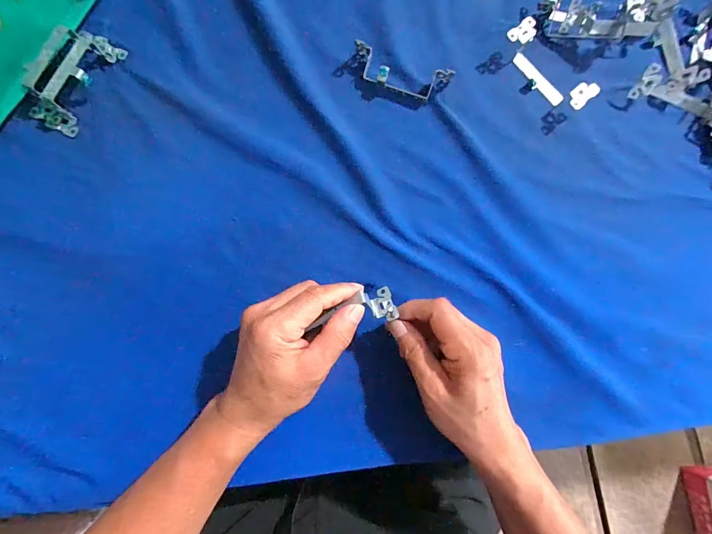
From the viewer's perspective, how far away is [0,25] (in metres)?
0.314

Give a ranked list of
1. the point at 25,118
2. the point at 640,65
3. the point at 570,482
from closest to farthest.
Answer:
1. the point at 25,118
2. the point at 640,65
3. the point at 570,482

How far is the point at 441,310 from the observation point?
0.276m

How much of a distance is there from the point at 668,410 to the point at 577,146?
0.273 m

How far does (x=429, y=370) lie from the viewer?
0.278 metres

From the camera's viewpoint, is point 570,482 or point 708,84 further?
point 570,482

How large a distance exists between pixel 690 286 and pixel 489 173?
0.224 metres

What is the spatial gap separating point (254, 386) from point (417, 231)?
0.673 feet

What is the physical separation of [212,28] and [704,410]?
0.617 m

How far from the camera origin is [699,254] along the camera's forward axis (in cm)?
35.3

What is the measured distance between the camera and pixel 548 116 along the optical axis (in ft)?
1.233

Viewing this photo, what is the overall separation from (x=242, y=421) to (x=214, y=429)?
2.3 centimetres

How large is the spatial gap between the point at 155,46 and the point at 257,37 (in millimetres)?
106

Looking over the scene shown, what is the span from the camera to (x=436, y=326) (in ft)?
0.901

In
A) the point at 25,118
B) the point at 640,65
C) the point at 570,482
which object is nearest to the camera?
the point at 25,118

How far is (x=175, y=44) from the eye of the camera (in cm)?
37.2

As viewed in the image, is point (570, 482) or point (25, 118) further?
point (570, 482)

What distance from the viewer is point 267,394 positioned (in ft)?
0.837

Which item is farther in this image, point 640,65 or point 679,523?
point 679,523

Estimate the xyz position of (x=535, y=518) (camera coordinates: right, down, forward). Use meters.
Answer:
(0.134, 0.188, 0.267)

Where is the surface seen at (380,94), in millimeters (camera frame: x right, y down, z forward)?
(25, -180, 373)

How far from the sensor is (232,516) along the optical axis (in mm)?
383

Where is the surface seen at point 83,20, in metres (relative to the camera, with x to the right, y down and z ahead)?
(-0.282, -0.255, 0.369)
